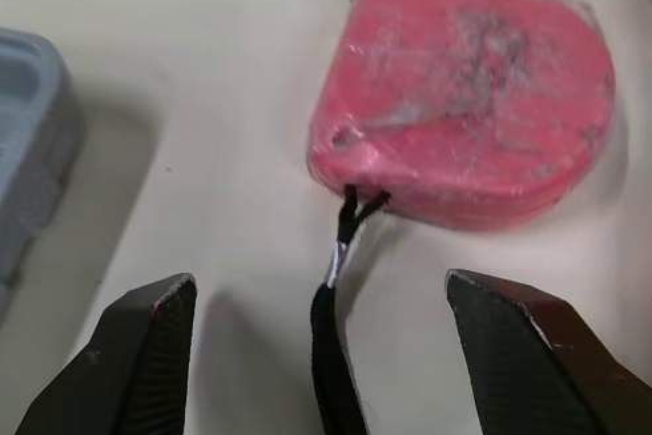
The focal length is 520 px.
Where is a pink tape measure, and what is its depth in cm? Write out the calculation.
Location: (465, 88)
Endpoints: (331, 64), (604, 142)
Apparent size = sqrt((604 - 331)^2 + (142 - 64)^2) = 284 px
Physical size ≈ 6.0 cm
Depth = focal length * physical size / apparent size = 520 * 6.0 / 284 = 11.0 cm
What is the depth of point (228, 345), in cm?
10.6
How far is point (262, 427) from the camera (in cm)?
9.9
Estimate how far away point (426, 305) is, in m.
0.106
